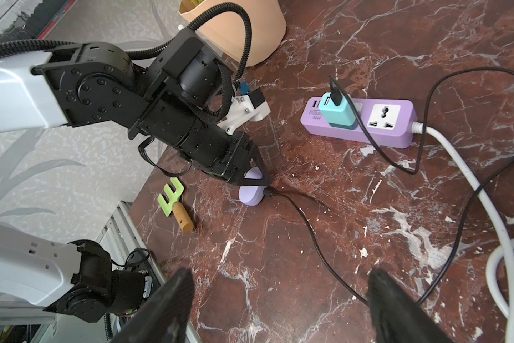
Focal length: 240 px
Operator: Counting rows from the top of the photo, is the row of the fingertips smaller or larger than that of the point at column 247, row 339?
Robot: The row number is smaller for the fingertips.
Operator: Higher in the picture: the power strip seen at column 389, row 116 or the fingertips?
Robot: In the picture, the power strip seen at column 389, row 116 appears higher than the fingertips.
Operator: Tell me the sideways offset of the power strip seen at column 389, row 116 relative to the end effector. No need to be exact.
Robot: Should be 0.14 m right.
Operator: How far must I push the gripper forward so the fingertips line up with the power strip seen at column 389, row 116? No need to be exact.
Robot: 0.23 m ahead.
